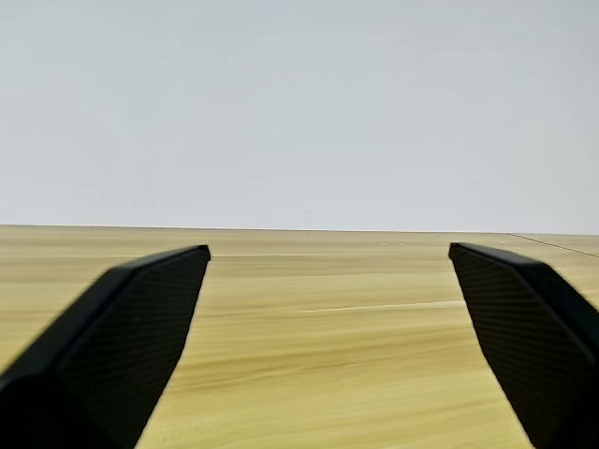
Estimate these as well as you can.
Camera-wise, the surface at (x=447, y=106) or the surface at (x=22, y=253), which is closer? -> the surface at (x=22, y=253)
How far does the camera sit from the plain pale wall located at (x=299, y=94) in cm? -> 58.3 centimeters
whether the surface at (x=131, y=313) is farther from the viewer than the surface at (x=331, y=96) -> no
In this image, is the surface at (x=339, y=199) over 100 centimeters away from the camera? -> no
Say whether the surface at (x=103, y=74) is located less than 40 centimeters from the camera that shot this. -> no
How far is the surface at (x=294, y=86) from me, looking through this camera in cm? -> 57.6 centimeters
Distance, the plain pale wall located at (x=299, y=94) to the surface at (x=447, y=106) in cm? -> 34.1 centimeters
